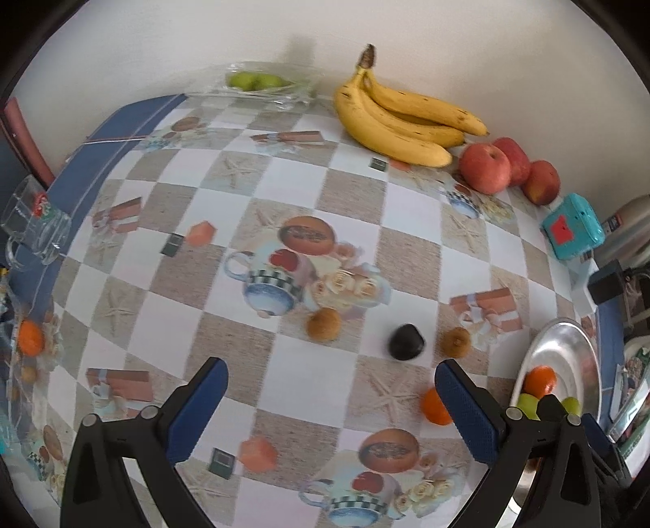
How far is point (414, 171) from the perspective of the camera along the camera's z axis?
272 millimetres

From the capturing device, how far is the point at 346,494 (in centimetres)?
14.5

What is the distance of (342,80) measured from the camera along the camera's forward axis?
0.977 feet

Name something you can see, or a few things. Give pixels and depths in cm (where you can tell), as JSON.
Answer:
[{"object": "glass mug", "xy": [35, 221]}, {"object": "dark plum", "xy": [406, 342], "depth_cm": 17.8}, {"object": "orange", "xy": [31, 338]}]

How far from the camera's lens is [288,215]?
9.01 inches

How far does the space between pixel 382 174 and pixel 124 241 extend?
300mm

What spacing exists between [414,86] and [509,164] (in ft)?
0.616

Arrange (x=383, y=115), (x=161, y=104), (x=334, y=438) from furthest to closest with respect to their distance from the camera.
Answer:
1. (x=161, y=104)
2. (x=383, y=115)
3. (x=334, y=438)

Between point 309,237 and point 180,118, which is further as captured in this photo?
point 180,118

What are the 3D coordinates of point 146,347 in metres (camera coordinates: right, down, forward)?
(-0.160, 0.054, 0.170)

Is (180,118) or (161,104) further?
(161,104)

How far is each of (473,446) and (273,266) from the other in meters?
0.191

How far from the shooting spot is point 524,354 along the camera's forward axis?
202 millimetres

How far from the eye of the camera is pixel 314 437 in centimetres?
16.3

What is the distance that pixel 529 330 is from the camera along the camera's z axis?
0.212 metres

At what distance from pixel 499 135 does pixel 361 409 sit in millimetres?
461

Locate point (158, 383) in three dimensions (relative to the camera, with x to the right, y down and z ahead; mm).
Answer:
(-143, 82, 161)

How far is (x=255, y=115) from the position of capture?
0.294m
